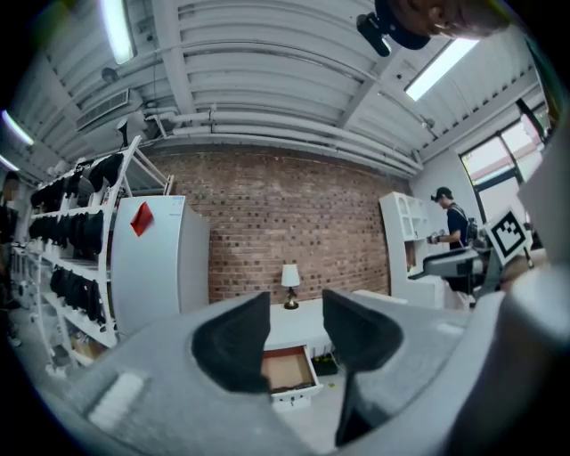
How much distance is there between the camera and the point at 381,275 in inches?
58.84

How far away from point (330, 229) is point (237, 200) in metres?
1.027

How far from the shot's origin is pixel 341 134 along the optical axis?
4.271 ft

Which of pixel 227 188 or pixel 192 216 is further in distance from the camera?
pixel 227 188

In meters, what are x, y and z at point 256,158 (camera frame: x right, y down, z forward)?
(-0.401, -0.743, 1.428)

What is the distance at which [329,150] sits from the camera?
1687 mm

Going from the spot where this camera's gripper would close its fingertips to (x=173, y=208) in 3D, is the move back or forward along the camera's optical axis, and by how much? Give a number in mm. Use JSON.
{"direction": "forward", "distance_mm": 463}

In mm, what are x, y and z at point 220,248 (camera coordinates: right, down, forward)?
(-640, 219, 1129)

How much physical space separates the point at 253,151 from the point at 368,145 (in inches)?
60.22

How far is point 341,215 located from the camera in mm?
1531

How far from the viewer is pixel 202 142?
1.308 metres

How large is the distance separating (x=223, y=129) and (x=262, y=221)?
1044mm

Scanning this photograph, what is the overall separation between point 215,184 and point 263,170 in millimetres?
534

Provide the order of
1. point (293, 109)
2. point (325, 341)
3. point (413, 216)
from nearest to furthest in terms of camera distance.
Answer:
point (325, 341) → point (293, 109) → point (413, 216)

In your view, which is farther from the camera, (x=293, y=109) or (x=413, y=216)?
(x=413, y=216)

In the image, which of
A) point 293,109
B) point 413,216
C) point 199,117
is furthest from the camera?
point 413,216

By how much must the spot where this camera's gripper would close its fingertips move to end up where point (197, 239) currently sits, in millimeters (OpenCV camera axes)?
(-640, 50, 688)

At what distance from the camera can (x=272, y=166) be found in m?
1.454

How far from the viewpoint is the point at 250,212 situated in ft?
4.183

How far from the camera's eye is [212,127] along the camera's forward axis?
1.096 meters

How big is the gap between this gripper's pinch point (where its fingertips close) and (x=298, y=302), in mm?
1259

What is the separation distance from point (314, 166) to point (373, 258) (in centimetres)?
138.4

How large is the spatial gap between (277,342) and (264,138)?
1.741 m

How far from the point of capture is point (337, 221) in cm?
149.9

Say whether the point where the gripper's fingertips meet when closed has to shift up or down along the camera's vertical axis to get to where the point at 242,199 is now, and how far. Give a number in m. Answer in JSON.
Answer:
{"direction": "up", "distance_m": 0.301}

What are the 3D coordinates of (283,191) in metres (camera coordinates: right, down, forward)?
(-0.080, -0.342, 1.412)
